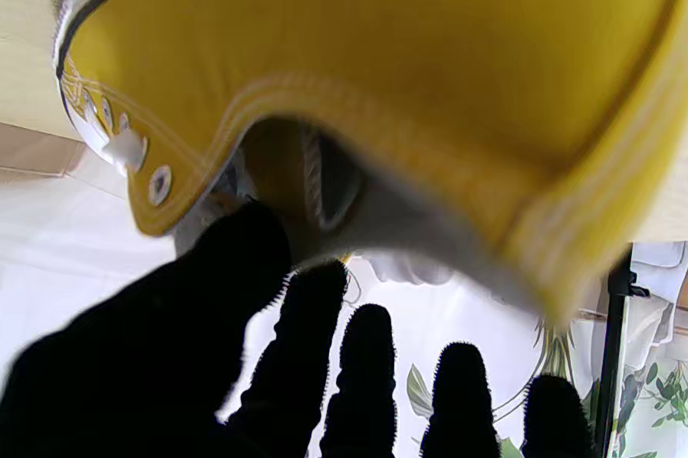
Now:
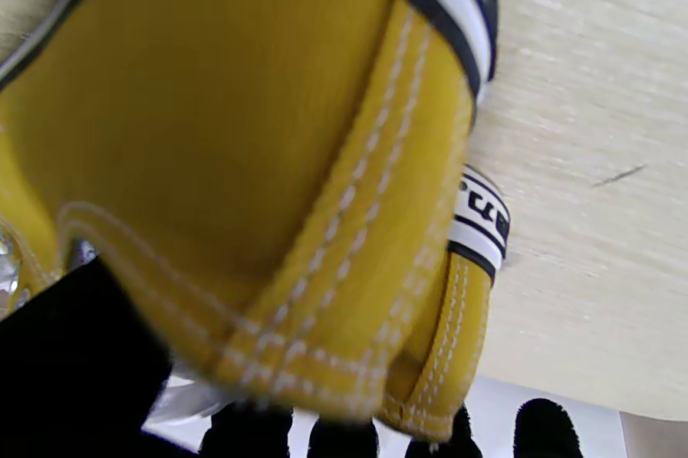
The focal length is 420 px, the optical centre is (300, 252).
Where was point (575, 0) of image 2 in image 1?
out of view
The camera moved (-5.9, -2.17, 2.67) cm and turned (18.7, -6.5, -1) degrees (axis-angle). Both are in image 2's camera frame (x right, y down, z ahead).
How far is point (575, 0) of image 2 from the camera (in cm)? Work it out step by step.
Same point in image 1: out of view, so can't triangulate
Estimated depth ≈ 6.9 cm
